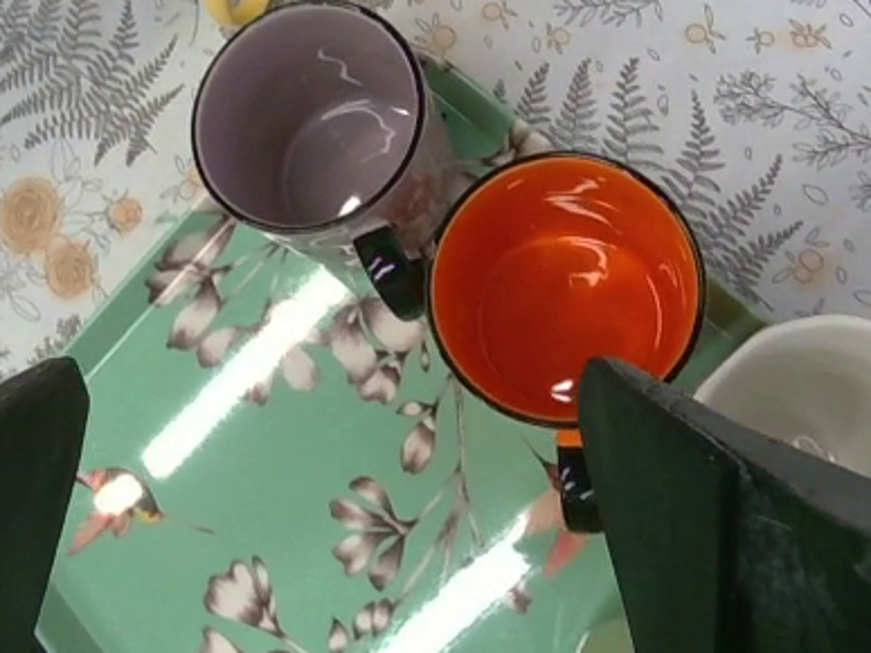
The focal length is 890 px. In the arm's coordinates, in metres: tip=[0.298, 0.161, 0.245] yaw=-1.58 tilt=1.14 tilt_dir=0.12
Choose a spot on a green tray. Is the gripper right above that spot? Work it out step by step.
Green tray: at (309, 541)
Spot straight below the gripper: (484, 449)
Error right in the image ~ -0.076 m
Error up in the image ~ -0.037 m
Image right, in the arm's axes = (cos(yaw), sin(yaw)) = (cos(-1.58), sin(-1.58)) = (-0.009, -1.000)
Image up, in the arm's axes = (-sin(yaw), cos(yaw)) = (1.000, -0.009)
Move = error right * image right + error up * image up = -0.076 * (-0.009, -1.000) + (-0.037) * (1.000, -0.009) = (-0.036, 0.076) m
Target = tip + move = (0.298, 0.161) + (-0.036, 0.076) = (0.262, 0.237) m
Distance to move = sqrt((-0.036)**2 + 0.076**2) = 0.084 m
Lined up (within 0.02 m)? 0.084 >= 0.02, so no
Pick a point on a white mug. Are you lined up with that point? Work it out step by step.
White mug: at (863, 395)
Spot straight below the gripper: (484, 449)
Error right in the image ~ 0.117 m
Error up in the image ~ 0.007 m
Image right, in the arm's axes = (cos(yaw), sin(yaw)) = (cos(-1.58), sin(-1.58)) = (-0.009, -1.000)
Image up, in the arm's axes = (-sin(yaw), cos(yaw)) = (1.000, -0.009)
Move = error right * image right + error up * image up = 0.117 * (-0.009, -1.000) + 0.007 * (1.000, -0.009) = (0.006, -0.117) m
Target = tip + move = (0.298, 0.161) + (0.006, -0.117) = (0.304, 0.044) m
Distance to move = sqrt(0.006**2 + (-0.117)**2) = 0.117 m
Lined up (within 0.02 m)? 0.117 >= 0.02, so no
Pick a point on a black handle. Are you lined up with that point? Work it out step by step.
Black handle: at (399, 280)
Spot straight below the gripper: (484, 449)
Error right in the image ~ -0.017 m
Error up in the image ~ 0.054 m
Image right, in the arm's axes = (cos(yaw), sin(yaw)) = (cos(-1.58), sin(-1.58)) = (-0.009, -1.000)
Image up, in the arm's axes = (-sin(yaw), cos(yaw)) = (1.000, -0.009)
Move = error right * image right + error up * image up = -0.017 * (-0.009, -1.000) + 0.054 * (1.000, -0.009) = (0.054, 0.017) m
Target = tip + move = (0.298, 0.161) + (0.054, 0.017) = (0.352, 0.178) m
Distance to move = sqrt(0.054**2 + 0.017**2) = 0.057 m
Lined up (within 0.02 m)? 0.057 >= 0.02, so no
